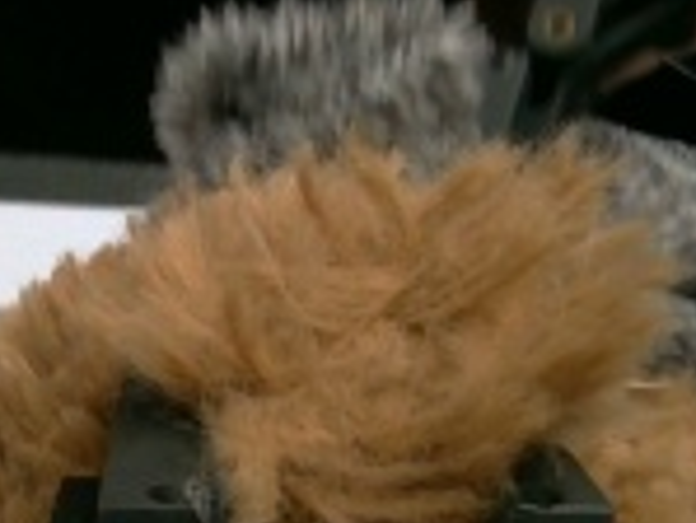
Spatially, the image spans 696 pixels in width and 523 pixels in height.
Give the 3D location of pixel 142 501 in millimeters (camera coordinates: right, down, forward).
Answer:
(-16, 19, 76)

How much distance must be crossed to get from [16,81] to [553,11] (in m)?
1.21

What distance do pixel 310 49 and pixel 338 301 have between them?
6.0 centimetres

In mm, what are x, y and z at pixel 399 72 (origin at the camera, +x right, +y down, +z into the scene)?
(7, -26, 145)

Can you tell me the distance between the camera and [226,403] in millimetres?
89

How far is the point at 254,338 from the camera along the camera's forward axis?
0.297 feet

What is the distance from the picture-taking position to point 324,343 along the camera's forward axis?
0.295 ft

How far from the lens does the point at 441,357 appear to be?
88 mm

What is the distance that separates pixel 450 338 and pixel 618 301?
16 mm

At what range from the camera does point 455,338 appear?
8.9cm

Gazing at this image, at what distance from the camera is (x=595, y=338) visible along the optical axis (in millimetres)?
91

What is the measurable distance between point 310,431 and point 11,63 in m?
1.26

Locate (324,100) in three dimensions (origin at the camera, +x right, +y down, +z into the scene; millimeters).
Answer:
(-4, -22, 143)

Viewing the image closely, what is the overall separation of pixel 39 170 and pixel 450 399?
145.0 cm

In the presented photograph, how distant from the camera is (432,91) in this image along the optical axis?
0.479 ft

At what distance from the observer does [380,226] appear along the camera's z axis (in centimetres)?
9.5

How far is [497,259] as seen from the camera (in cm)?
9.2
